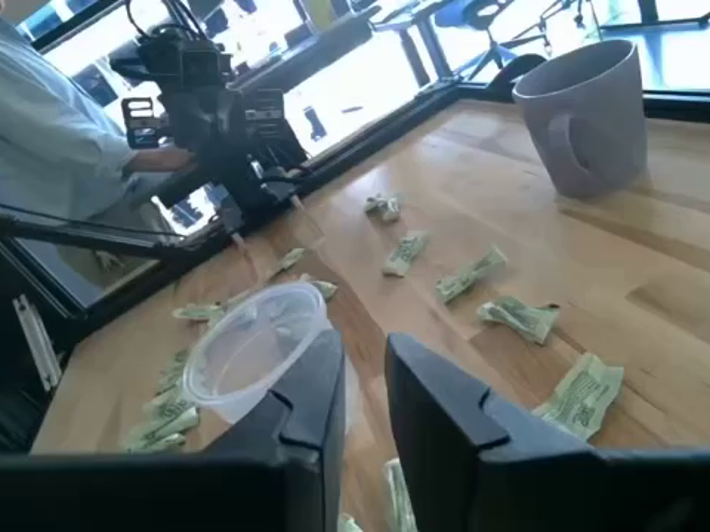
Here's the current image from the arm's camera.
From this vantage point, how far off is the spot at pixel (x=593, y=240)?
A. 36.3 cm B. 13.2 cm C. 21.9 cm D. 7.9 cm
A.
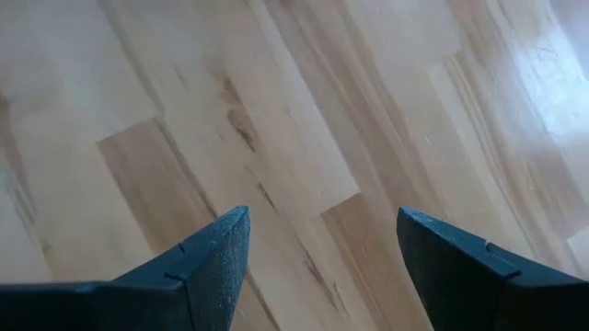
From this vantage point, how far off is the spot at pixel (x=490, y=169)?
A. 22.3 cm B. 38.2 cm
A.
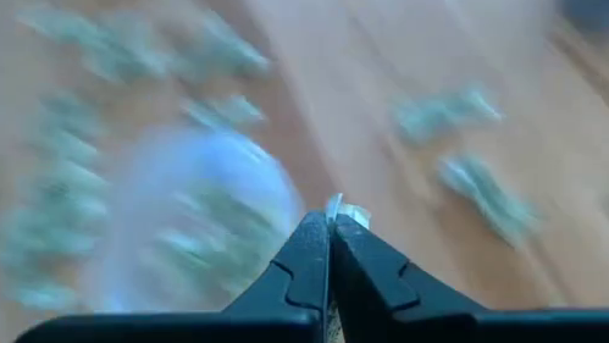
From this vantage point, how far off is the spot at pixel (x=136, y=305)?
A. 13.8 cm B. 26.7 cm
B.
